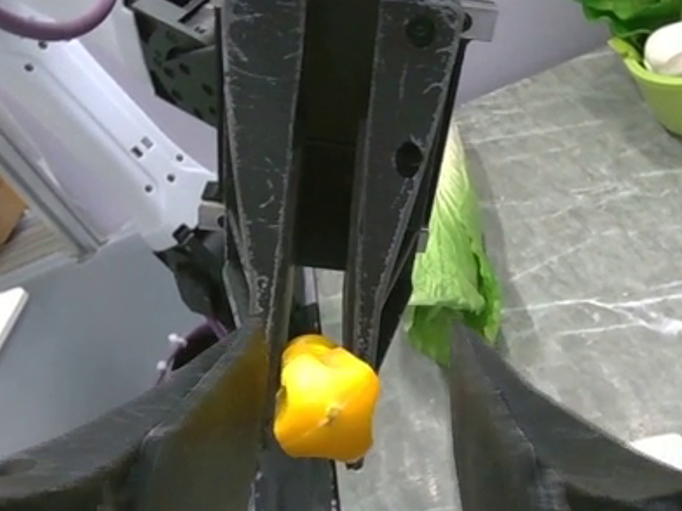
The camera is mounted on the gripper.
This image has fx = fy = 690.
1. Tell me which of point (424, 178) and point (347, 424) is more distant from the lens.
Point (424, 178) is more distant.
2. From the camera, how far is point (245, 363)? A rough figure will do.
Around 13 cm.
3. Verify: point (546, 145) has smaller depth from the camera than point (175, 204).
no
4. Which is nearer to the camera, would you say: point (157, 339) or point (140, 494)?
Point (140, 494), it seems.
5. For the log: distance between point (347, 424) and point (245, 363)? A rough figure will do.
Just about 3 cm.
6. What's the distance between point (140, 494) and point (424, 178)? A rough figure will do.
Straight line: 13 cm.
